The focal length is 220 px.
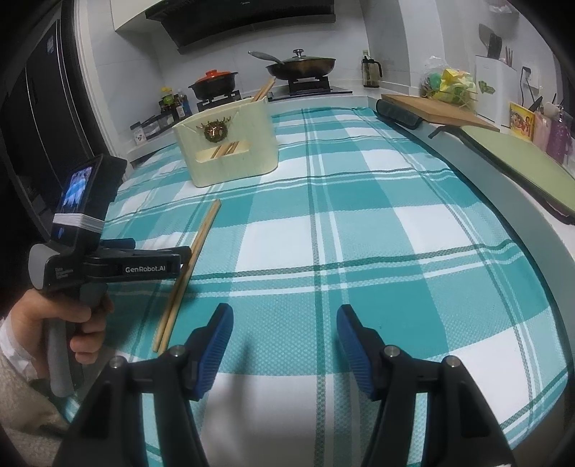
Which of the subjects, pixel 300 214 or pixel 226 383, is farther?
pixel 300 214

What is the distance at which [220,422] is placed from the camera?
0.11m

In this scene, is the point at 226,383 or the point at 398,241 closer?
the point at 226,383

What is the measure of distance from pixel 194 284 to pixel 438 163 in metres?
0.42

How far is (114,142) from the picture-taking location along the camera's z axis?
0.66 metres

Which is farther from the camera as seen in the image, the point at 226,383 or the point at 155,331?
the point at 155,331

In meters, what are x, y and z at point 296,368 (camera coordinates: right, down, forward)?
(0.008, 0.083, 0.137)

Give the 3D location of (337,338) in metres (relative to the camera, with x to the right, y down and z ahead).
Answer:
(0.039, 0.065, 0.147)

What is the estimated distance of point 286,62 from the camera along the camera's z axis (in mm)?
652

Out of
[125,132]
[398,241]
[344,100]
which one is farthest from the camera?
[125,132]

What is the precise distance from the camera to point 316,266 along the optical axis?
0.20 metres

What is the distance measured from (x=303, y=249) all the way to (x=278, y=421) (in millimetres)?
155

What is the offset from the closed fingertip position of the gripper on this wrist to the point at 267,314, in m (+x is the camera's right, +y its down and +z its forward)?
(-0.015, 0.017, 0.044)

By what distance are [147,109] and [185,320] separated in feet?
4.05

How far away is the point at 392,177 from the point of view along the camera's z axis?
11.26 inches

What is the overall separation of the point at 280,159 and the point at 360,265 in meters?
0.28

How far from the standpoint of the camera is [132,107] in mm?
724

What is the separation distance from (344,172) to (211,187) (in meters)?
0.22

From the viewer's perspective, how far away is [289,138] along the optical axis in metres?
0.47

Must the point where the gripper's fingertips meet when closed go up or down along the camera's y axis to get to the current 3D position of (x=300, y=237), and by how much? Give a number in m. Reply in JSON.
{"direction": "up", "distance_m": 0.048}

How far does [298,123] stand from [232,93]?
1.874 ft

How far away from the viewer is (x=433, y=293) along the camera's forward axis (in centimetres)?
15.2

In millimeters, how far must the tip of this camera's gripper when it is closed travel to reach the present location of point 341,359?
56

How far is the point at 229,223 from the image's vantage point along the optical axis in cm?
27.1

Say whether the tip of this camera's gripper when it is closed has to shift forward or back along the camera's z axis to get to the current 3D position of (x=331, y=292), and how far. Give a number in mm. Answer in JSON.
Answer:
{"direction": "forward", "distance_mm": 47}

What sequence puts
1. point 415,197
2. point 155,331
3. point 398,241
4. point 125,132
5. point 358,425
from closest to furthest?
point 358,425 → point 155,331 → point 398,241 → point 415,197 → point 125,132

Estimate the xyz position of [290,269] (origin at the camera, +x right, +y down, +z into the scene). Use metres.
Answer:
(0.006, 0.020, 0.202)
